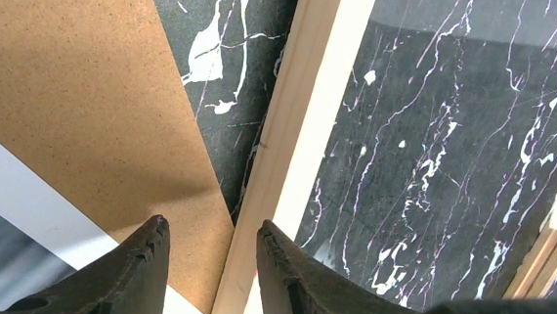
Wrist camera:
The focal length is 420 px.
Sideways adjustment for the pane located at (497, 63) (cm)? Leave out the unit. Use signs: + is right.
+14.9
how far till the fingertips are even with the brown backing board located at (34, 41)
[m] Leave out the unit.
0.017
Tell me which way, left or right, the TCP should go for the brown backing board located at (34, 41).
left
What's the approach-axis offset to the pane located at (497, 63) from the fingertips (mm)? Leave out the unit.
104
